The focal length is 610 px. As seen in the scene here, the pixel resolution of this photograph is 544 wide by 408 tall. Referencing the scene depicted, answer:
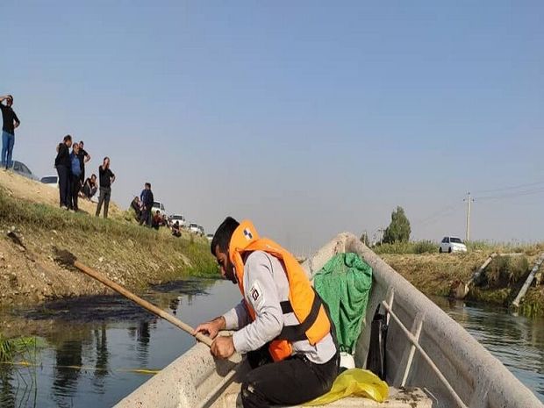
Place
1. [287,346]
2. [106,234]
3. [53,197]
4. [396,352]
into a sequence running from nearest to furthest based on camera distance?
[287,346] < [396,352] < [106,234] < [53,197]

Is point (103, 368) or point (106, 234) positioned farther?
point (106, 234)

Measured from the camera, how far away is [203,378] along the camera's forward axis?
3891 mm

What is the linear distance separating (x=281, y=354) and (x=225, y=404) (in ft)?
1.83

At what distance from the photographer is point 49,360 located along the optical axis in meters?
8.20

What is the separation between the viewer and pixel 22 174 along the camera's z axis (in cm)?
2481

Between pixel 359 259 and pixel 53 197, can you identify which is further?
pixel 53 197

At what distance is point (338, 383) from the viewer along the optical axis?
4047 millimetres

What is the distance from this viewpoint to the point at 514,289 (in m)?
22.1

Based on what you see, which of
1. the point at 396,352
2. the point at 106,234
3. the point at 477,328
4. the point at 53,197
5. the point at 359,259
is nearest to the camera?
the point at 396,352

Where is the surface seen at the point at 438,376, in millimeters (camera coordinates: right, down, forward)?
(1115, 1160, 4066)

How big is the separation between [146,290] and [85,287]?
248 centimetres

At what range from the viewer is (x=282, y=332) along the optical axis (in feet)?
12.2

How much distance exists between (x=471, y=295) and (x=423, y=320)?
20384 millimetres

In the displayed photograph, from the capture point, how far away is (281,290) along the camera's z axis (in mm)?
3674

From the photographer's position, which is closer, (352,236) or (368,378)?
(368,378)

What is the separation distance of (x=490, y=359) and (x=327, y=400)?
3.49 ft

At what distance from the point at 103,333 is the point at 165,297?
5.12 meters

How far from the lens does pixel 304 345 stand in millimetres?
3775

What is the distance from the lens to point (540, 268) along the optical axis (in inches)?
852

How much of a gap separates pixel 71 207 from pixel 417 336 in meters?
15.6

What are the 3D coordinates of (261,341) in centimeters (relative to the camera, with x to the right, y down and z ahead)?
(-6, 82, 361)

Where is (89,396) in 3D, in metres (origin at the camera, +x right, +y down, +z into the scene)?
(-2.10, 2.21, 6.96)
